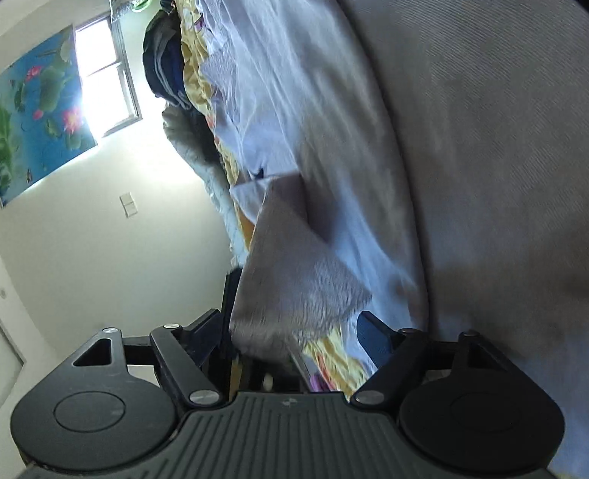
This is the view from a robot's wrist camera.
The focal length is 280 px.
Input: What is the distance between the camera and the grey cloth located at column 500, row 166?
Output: 0.06 m
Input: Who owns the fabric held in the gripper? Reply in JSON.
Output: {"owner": null, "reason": "The photo can't show who owns the fabric."}
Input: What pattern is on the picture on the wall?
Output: Pink flowers and green leaves on blue
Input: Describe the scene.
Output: A black two-fingered gripper is at a piece of greyish fabric with a frayed-looking edge, beside more pale grey-lilac cloth spread across the right of the view. Behind it are a yellow patterned fabric, some dark and light bundled items, and a white wall with a switch. A floral picture and a bright window are at the upper left, and the view looks tilted.
